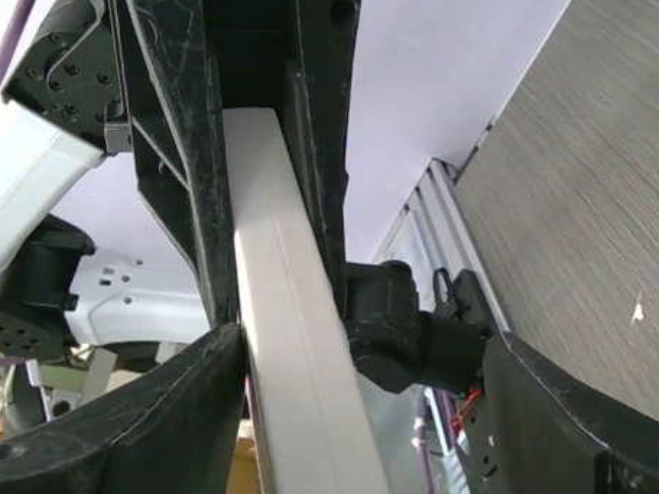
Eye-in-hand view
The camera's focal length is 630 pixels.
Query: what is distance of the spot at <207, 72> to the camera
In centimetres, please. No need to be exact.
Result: 16 centimetres.
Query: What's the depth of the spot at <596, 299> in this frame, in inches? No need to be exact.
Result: 17 inches.
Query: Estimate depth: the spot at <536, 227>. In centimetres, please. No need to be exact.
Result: 53 centimetres.
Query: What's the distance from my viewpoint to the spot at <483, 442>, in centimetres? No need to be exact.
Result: 49 centimetres.
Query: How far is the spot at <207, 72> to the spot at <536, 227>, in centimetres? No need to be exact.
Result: 43 centimetres.
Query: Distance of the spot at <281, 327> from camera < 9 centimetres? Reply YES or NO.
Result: NO.
